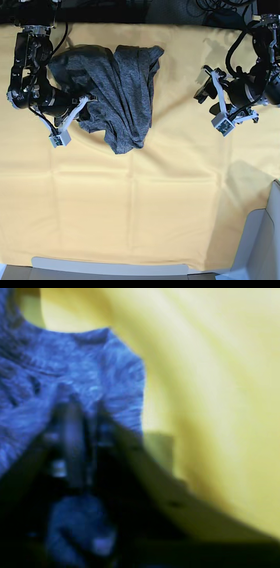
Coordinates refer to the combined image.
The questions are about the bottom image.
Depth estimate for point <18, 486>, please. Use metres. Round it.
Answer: I'd say 0.06 metres.
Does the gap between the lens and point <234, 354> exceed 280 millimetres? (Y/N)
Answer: N
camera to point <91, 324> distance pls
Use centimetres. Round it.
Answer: I'd say 12 centimetres.
